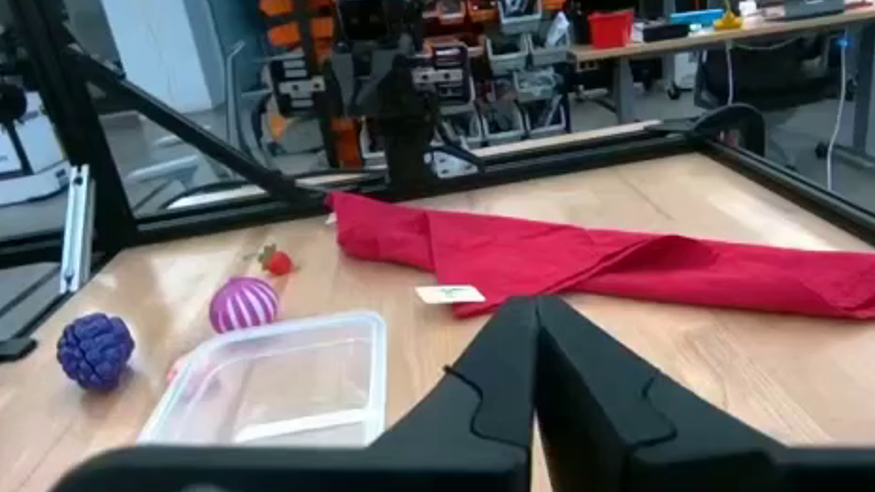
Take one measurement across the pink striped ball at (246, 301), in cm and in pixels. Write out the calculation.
True size ≈ 5.2 cm
Edge pixels: (210, 308), (278, 296)
Apparent size = √((278 − 210)² + (308 − 296)²) = 69 px
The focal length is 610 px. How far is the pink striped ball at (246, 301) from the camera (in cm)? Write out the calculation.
Depth = focal length × true size ÷ apparent size = 610 × 5.2 ÷ 69 = 46.0 cm
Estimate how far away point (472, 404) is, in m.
0.065
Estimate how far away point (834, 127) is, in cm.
315.9
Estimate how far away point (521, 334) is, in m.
0.086
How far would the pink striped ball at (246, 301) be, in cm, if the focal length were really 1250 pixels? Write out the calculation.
Depth = focal length × true size ÷ apparent size = 1250 × 5.2 ÷ 69 = 94.2 cm
